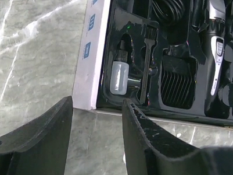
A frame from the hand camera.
my fingertips and the brush at (x=147, y=68), less than 7.7 in apart?
Answer:
Yes
